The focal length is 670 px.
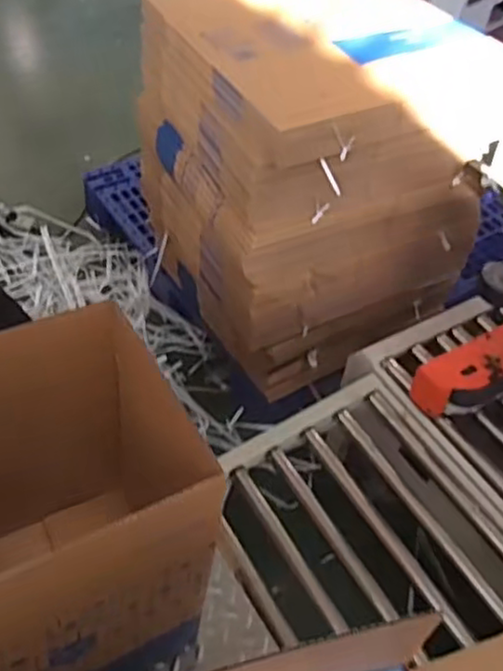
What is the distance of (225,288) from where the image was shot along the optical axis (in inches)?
55.48

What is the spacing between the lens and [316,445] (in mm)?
1230

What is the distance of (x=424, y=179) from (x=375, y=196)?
0.106m

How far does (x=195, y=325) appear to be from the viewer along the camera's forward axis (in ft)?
6.233

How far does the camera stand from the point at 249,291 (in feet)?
4.219

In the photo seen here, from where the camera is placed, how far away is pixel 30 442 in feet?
3.098

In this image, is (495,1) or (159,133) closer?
(159,133)

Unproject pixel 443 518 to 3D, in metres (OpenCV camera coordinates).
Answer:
(0.322, 0.302, 1.183)

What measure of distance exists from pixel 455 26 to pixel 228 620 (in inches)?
45.72

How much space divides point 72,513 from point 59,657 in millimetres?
334

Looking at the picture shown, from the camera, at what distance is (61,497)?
3.415ft

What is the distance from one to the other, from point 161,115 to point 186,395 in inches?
29.14

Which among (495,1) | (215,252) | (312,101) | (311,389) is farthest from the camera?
(495,1)

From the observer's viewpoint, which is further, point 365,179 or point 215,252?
point 215,252

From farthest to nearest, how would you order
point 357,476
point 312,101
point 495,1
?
point 495,1 → point 357,476 → point 312,101

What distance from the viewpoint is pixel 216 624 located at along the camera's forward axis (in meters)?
0.998

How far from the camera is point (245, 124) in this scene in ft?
3.671

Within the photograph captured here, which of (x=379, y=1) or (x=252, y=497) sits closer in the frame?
(x=252, y=497)

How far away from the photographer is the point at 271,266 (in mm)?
1282

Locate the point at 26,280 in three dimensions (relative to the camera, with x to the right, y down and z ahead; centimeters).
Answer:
(-66.8, -16.6, 197.6)

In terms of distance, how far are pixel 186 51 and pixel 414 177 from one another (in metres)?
0.502

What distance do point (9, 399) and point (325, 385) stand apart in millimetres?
939

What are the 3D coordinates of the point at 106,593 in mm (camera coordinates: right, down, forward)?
(-145, 253, 699)
